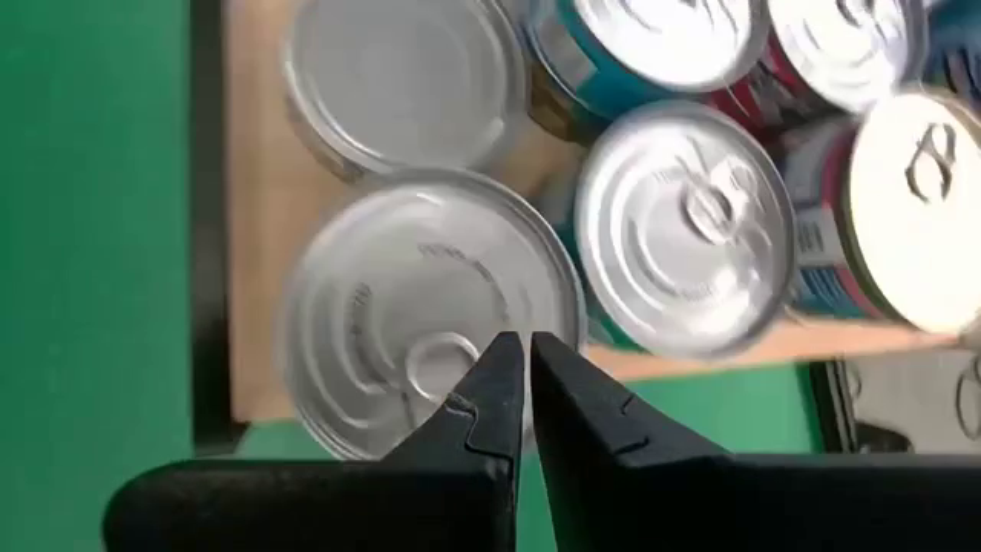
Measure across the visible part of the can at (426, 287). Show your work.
Physical size ≈ 8.6 cm
Opposite edges: (282, 368), (544, 222)
Size in the image = √((544 − 282)² + (368 − 222)²) = 300 px
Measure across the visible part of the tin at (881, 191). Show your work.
Physical size ≈ 7.6 cm
Opposite edges: (881, 101), (881, 318)
Size in the image = 318 − 101 = 217 px
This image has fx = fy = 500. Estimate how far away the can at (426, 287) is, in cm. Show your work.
Distance = focal length × physical size ÷ size in the image = 500 × 8.6 ÷ 300 = 14.3 cm
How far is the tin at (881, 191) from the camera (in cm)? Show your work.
Distance = focal length × physical size ÷ size in the image = 500 × 7.6 ÷ 217 = 17.5 cm
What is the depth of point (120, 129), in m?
0.296
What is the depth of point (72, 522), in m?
0.277
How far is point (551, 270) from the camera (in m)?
0.153
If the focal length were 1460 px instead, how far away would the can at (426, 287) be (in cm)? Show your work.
Distance = focal length × physical size ÷ size in the image = 1460 × 8.6 ÷ 300 = 41.9 cm
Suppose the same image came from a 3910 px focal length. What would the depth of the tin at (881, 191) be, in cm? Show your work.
Distance = focal length × physical size ÷ size in the image = 3910 × 7.6 ÷ 217 = 136.9 cm
